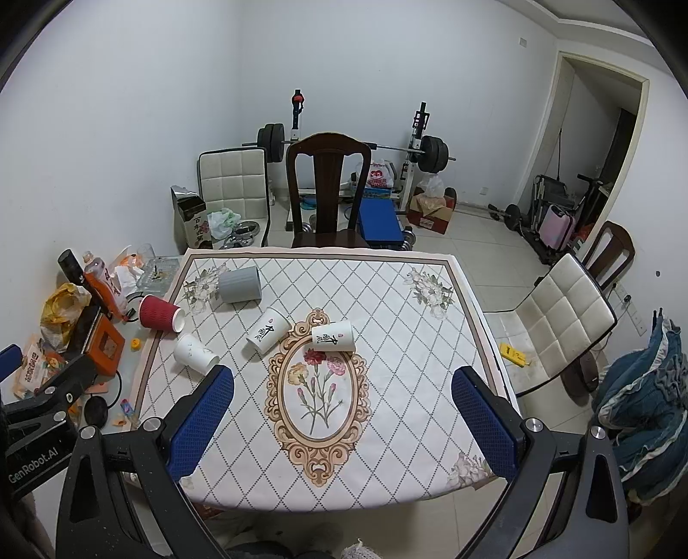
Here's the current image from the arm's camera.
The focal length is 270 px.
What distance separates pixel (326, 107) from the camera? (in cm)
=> Roughly 181.9 centimetres.
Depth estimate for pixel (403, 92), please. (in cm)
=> Roughly 173.7 centimetres.
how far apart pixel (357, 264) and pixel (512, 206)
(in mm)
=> Looks like 2737 millimetres.
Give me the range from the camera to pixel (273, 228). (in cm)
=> Depth: 207.5 centimetres.
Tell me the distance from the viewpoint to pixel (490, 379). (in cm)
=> About 55.8 centimetres from the camera.
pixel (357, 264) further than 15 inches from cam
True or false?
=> True
